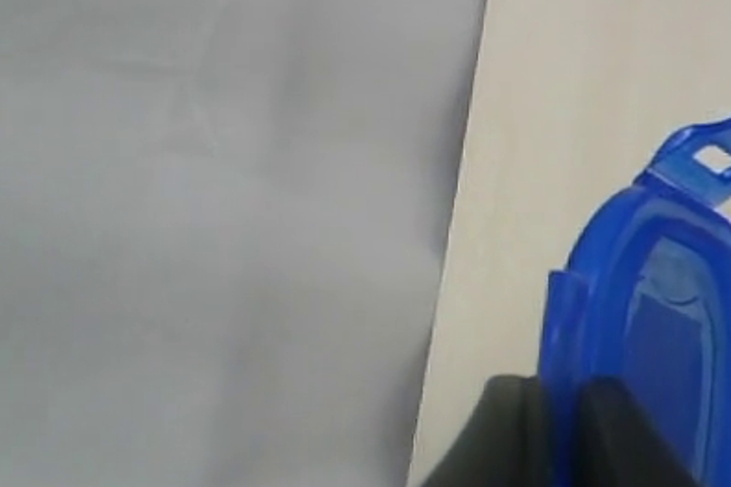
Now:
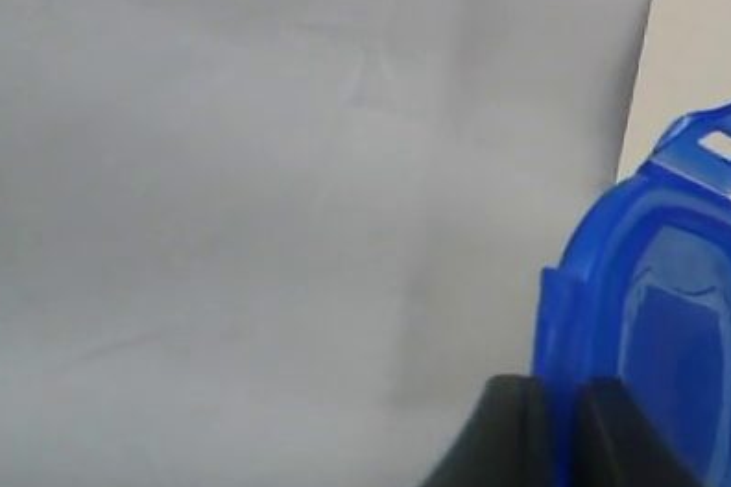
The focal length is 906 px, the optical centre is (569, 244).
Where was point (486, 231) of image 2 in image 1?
[314, 287]
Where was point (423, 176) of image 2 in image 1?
[242, 230]
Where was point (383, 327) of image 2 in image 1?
[200, 401]
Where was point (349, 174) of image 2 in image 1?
[156, 232]
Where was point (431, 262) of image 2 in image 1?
[253, 325]
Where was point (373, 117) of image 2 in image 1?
[183, 167]
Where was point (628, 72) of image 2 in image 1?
[458, 115]
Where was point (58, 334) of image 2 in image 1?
out of view
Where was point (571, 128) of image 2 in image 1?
[401, 173]
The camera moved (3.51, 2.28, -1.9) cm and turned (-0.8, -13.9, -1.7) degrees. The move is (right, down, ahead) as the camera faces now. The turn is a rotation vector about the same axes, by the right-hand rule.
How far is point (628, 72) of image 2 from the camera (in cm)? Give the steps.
Same point in image 1: (458, 115)
Lens distortion: small
Without the rotation = (458, 115) rotated by (0.8, 13.9, 1.7) degrees = (683, 102)
Parallax in x = 683 - 628 = 55 px
Pixels from centre = 683 - 569 = 114 px
Depth = (focal length * move right - pixels from centre * move ahead) / parallax = (906 * 3.51 - 114 * (-1.9)) / 55 = (3180.06 - (-216.6)) / 55 = 3396.66 / 55 = 61.8 cm
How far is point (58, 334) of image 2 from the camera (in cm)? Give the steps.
Same point in image 1: out of view, so can't triangulate
Estimated depth ~ 46.4 cm
